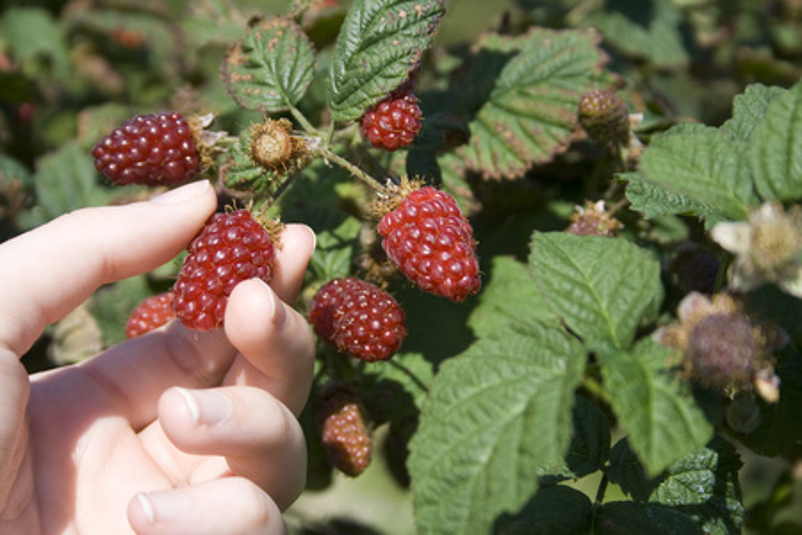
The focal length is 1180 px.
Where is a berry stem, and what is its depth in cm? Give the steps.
Location: (353, 170)
Edge pixels: (321, 150), (385, 191)
Span in pixels = sqrt((385 - 321)^2 + (191 - 150)^2) = 76 px
Physical span ≈ 1.8 cm
Distance from the camera = focal length * physical span / span in pixels = 1180 * 1.8 / 76 = 27.9 cm
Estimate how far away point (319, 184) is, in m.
0.359
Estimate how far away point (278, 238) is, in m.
0.279
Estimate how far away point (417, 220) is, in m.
0.267
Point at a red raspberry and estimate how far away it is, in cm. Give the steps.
Location: (221, 266)
Edge pixels: (182, 321), (253, 218)
Span in pixels = sqrt((253 - 182)^2 + (321 - 218)^2) = 125 px
Physical span ≈ 2.8 cm
Distance from the camera = focal length * physical span / span in pixels = 1180 * 2.8 / 125 = 26.4 cm
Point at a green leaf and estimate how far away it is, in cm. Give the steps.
Location: (531, 100)
Edge pixels: (485, 175), (576, 31)
Span in pixels = sqrt((576 - 485)^2 + (175 - 31)^2) = 170 px
Physical span ≈ 5.0 cm
Distance from the camera = focal length * physical span / span in pixels = 1180 * 5.0 / 170 = 34.7 cm
